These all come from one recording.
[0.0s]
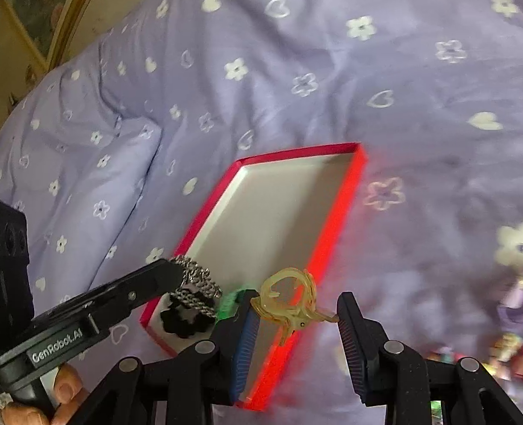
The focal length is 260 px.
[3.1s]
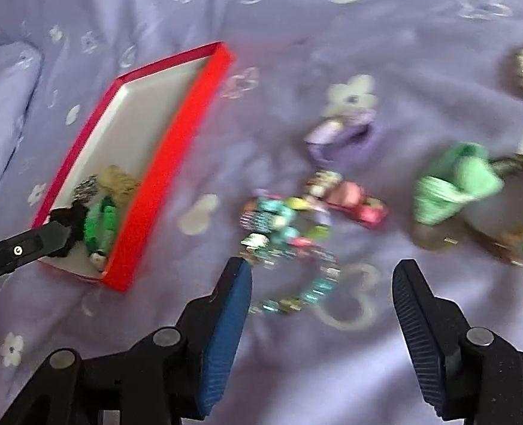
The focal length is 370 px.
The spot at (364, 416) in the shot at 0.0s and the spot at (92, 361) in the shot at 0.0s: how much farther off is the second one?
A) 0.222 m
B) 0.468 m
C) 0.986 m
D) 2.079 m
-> A
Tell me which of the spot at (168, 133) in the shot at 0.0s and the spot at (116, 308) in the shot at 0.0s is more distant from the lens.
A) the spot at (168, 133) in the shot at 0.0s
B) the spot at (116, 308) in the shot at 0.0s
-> A
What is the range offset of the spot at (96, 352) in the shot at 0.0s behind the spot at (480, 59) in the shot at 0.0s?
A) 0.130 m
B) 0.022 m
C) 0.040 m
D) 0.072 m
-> A
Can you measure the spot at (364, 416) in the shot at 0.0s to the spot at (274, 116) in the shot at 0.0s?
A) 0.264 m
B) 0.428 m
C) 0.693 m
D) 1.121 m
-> B
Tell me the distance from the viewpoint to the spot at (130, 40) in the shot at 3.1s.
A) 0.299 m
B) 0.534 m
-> B
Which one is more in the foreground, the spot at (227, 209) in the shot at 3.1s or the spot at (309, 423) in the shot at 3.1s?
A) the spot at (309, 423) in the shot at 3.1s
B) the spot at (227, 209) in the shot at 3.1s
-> A
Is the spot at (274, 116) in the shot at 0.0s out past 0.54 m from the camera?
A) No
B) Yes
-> A
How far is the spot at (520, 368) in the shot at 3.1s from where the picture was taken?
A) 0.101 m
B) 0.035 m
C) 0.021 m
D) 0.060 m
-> D
